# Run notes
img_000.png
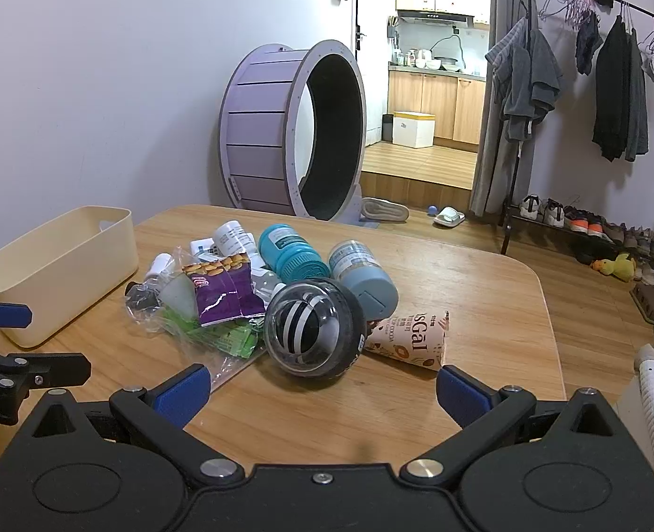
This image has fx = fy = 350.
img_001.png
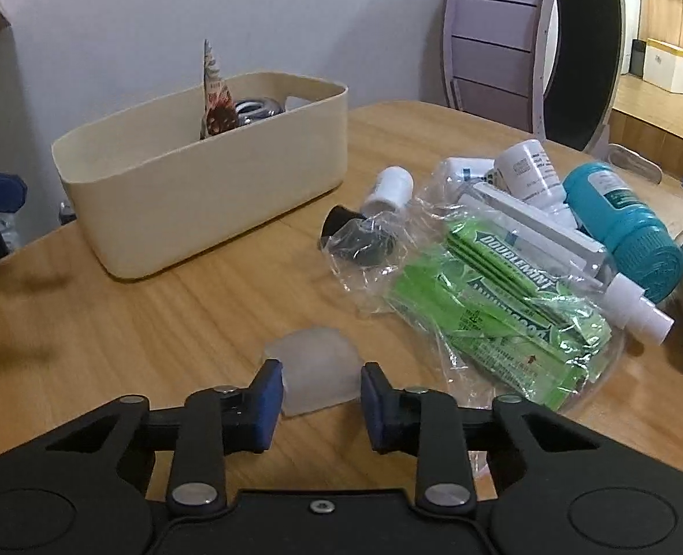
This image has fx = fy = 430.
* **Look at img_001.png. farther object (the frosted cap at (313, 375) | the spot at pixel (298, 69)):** spot at pixel (298, 69)
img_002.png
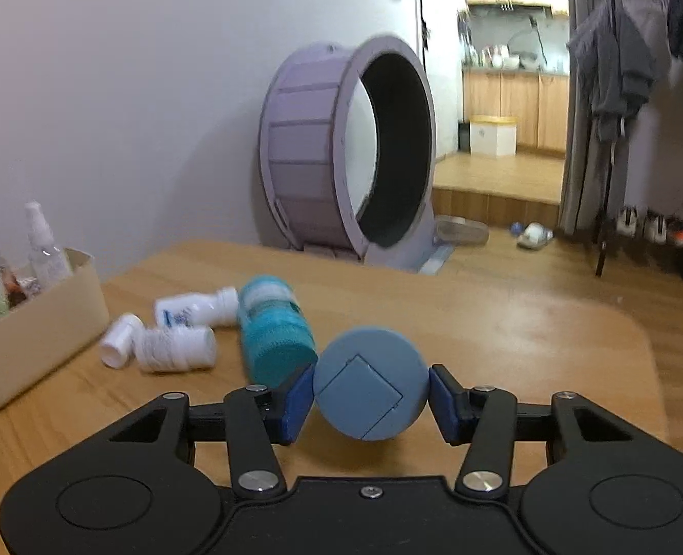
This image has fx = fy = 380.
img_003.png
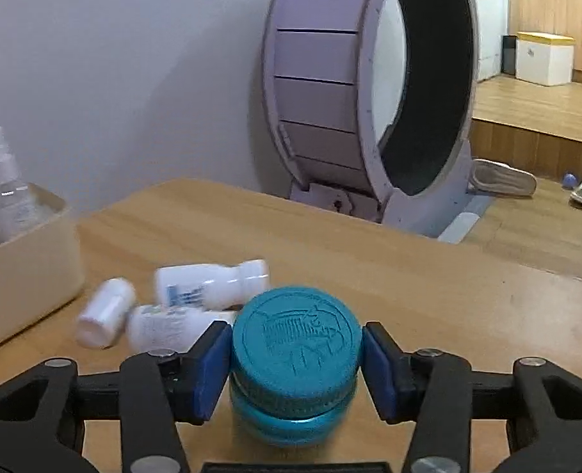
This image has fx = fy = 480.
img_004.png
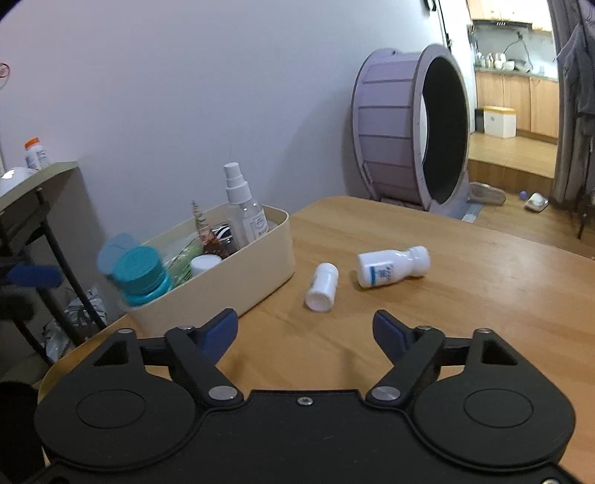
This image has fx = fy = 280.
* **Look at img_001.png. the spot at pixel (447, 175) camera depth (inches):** 10.4
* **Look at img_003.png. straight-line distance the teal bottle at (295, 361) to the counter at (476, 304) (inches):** 8.5
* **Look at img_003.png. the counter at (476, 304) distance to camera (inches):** 12.2
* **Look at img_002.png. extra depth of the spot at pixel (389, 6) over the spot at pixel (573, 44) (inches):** 23.1
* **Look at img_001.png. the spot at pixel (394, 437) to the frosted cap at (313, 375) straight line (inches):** 2.6
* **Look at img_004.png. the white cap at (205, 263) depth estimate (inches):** 9.3
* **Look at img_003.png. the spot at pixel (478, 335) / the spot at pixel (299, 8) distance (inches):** 38.1
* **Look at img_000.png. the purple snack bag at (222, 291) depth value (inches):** 10.2
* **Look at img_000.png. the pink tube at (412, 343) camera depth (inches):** 9.5
